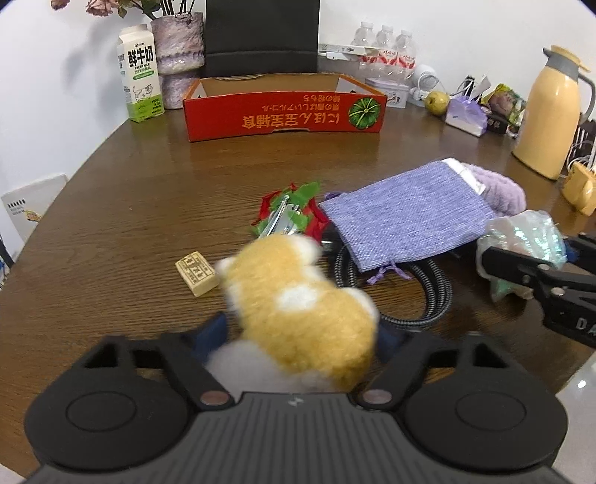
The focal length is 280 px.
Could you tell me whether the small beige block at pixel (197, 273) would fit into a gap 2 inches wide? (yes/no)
Yes
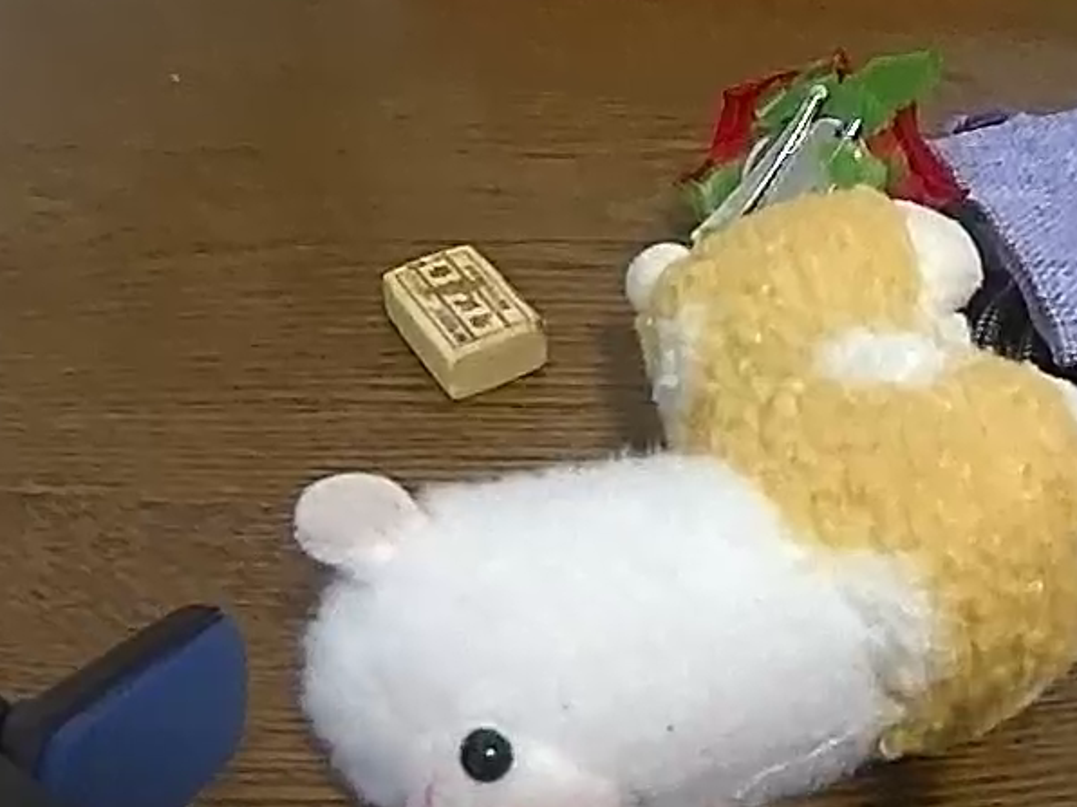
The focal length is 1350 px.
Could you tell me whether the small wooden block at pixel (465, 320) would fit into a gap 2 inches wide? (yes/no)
Yes
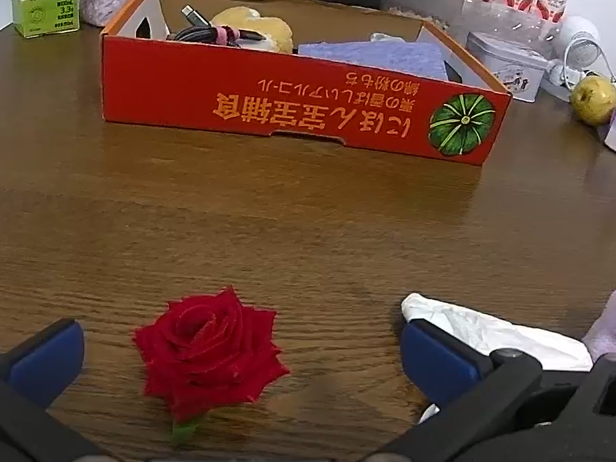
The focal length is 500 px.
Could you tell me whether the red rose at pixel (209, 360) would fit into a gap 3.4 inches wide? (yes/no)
Yes
